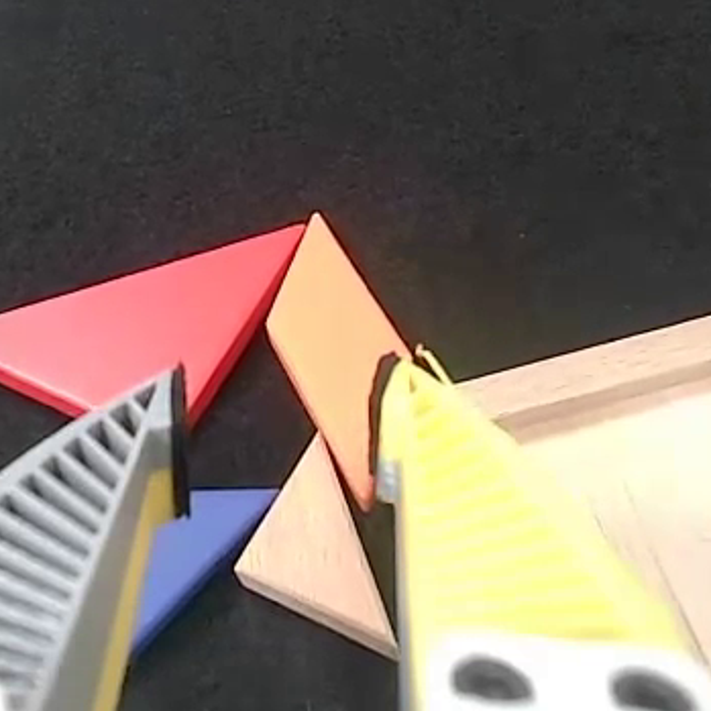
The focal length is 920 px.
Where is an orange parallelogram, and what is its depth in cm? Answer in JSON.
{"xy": [326, 335], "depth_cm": 20.5}
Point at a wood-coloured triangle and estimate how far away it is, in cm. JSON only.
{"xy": [316, 559], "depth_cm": 17.8}
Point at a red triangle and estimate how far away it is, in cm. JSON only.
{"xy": [135, 326], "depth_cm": 21.1}
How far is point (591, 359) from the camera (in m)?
0.195
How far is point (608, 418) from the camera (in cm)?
19.1
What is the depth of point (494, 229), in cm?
22.5
